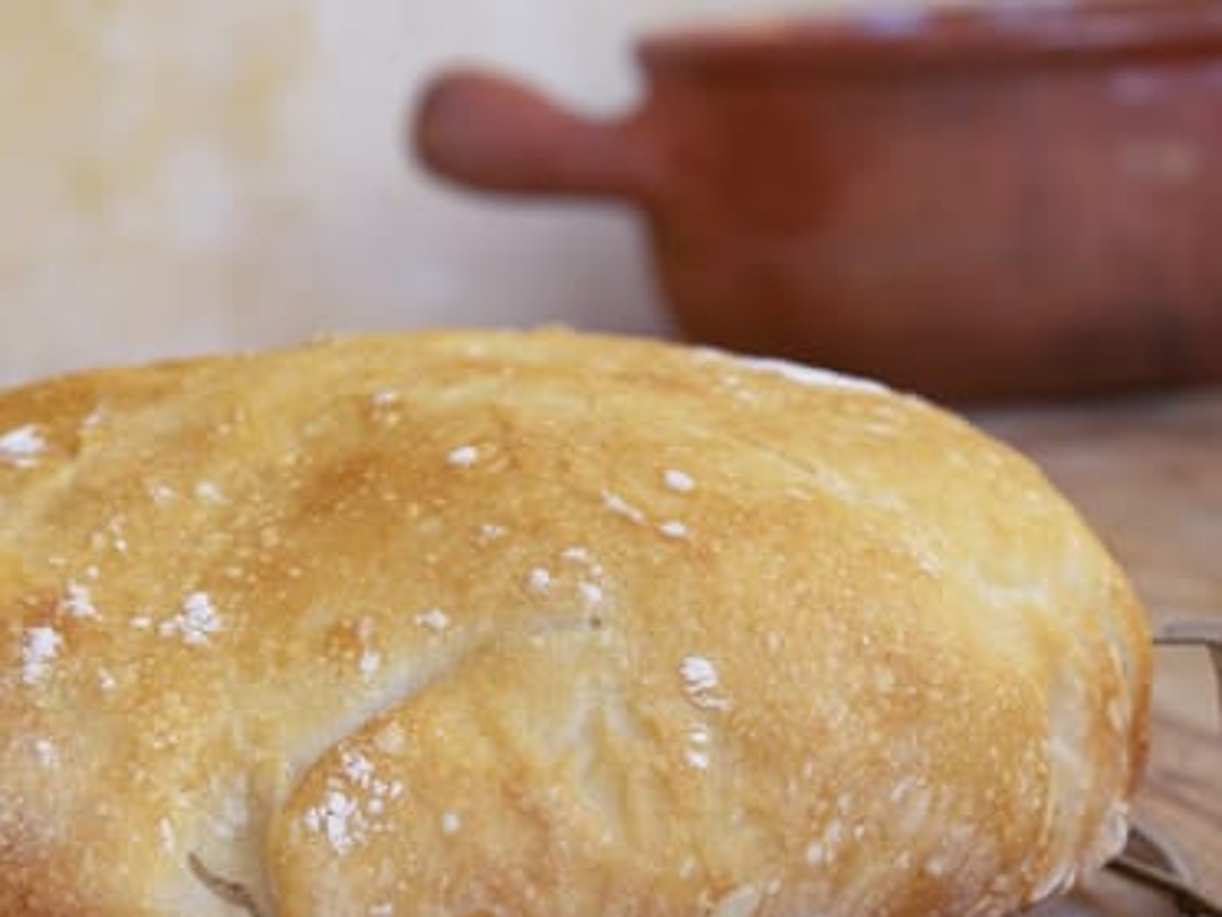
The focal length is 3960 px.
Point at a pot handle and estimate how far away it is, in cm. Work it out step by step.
Location: (523, 139)
Edges: (415, 113), (648, 172)
Size in the image = √((648 − 415)² + (172 − 113)²) = 240 px
True size ≈ 6.9 cm
Distance = focal length × true size ÷ size in the image = 3960 × 6.9 ÷ 240 = 113.8 cm
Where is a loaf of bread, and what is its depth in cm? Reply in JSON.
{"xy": [356, 714], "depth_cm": 62.9}
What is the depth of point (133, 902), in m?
0.618
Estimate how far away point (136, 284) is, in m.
1.251
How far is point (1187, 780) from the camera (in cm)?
76.3
